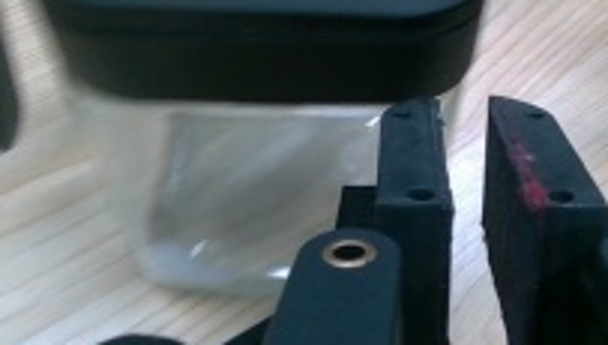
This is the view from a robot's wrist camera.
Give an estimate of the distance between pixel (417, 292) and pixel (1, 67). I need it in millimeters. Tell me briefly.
Straight-line distance, pixel (417, 292) to pixel (1, 67): 117 mm.
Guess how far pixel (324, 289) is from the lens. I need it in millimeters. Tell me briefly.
The distance between the lens and pixel (324, 289) is 64 mm.
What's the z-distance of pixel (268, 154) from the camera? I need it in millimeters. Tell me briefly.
The depth of pixel (268, 154) is 180 mm.
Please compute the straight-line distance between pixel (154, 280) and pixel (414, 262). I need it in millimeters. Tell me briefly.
Measured point to point, pixel (154, 280) and pixel (414, 262) are 103 mm apart.
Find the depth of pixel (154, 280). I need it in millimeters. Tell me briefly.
From the lens, pixel (154, 280) is about 164 mm away.
